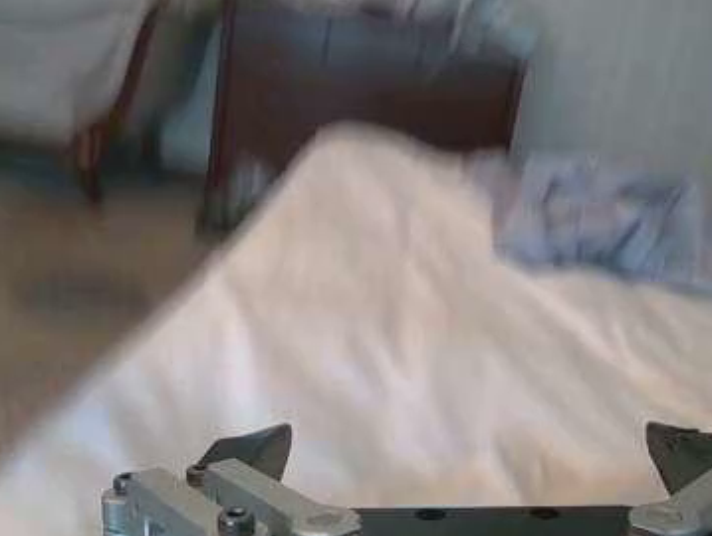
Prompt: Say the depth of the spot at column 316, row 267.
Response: 0.81 m

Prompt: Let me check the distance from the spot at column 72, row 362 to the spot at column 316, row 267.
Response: 1.19 m

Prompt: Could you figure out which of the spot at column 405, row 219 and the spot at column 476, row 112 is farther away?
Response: the spot at column 476, row 112

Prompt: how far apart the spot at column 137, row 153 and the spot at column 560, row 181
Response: 2.67 m

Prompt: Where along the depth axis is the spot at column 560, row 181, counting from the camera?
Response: 1.13 m

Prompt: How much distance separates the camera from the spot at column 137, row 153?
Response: 3.48 m

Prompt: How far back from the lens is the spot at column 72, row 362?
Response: 1.81 m

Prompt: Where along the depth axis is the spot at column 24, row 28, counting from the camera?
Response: 3.26 m

